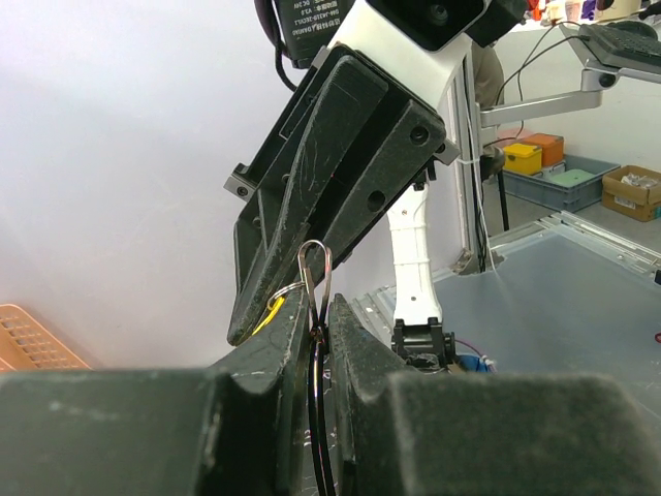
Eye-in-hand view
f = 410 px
(1) For this image, is the spot at (210, 422) less than 6 centimeters away from the camera?
Solution: yes
(2) Depth-wise, which is further back, the spot at (612, 168) or the spot at (573, 99)?
Solution: spot at (612, 168)
(3) The spot at (210, 422) from the spot at (612, 168), distance? I need it in centimeters. Number only.
Solution: 260.7
(4) What's the z-distance of the spot at (132, 21) from the camera? I need it in centimeters. Number only.
Solution: 56.7
(5) quick check: the spot at (215, 311) or the spot at (609, 218) closer to cam?
Solution: spot at (215, 311)
(6) what is distance between the spot at (215, 311) and the spot at (494, 242)
I need it in centimeters. Number only.
Solution: 63.8
(7) what depth is the spot at (494, 242) at
I need it in centimeters. Number only.
Solution: 93.3
